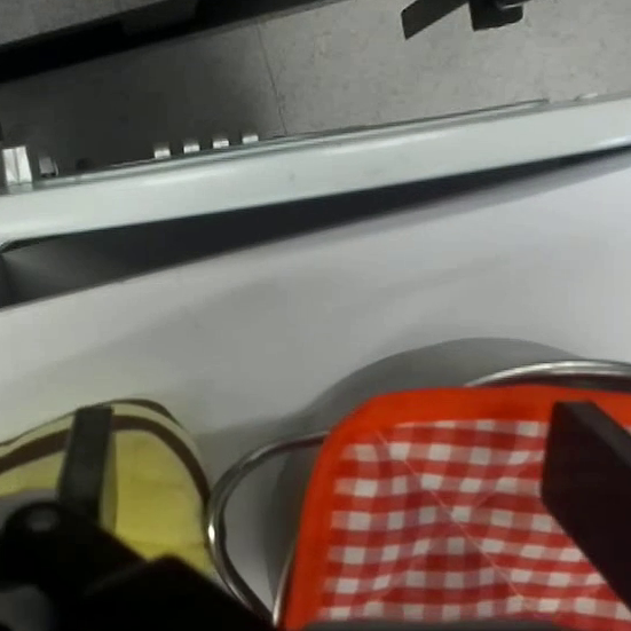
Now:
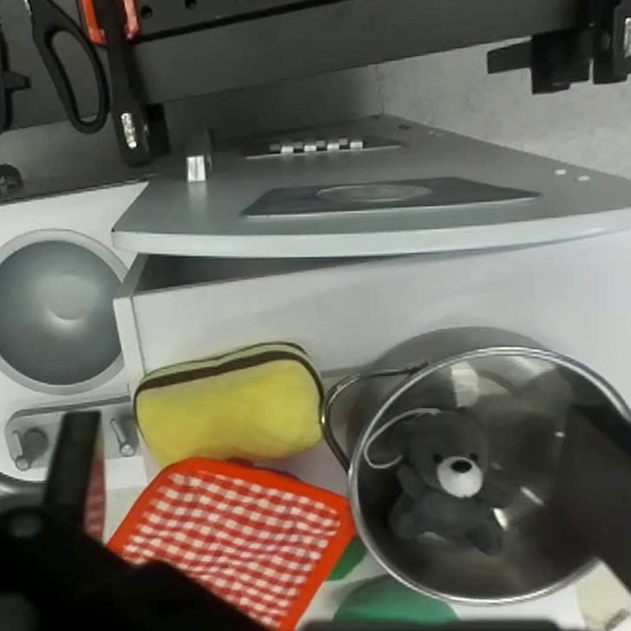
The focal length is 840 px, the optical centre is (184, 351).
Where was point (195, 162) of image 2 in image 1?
[14, 155]
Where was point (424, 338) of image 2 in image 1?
[377, 370]
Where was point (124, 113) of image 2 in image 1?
out of view
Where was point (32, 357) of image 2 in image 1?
out of view
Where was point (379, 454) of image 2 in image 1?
hidden
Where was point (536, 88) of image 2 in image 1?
[478, 23]
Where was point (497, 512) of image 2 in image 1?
out of view
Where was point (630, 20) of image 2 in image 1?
out of view
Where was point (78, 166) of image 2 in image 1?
out of view
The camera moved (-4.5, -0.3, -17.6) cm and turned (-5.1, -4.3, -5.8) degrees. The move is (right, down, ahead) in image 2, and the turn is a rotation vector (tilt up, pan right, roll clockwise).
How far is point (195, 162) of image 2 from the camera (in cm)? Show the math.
Same point in image 1: (14, 155)
Lens distortion: small
Corrected for the turn = (14, 155) rotated by (5.1, 4.3, 5.8) degrees = (100, 64)
Parallax in y = 64 − 162 = -98 px
Pixels from centre = 64 − 351 = -287 px
Depth = (focal length × move down − pixels from centre × move ahead) ÷ parallax = (840 × (-0.3) − (-287) × (-17.6)) ÷ (-98) = (-252 − 5051.2) ÷ (-98) = -5303.2 ÷ (-98) = 54.1 cm
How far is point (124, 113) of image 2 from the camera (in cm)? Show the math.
Same point in image 1: out of view, so can't triangulate
Depth by eye ≈ 47.0 cm
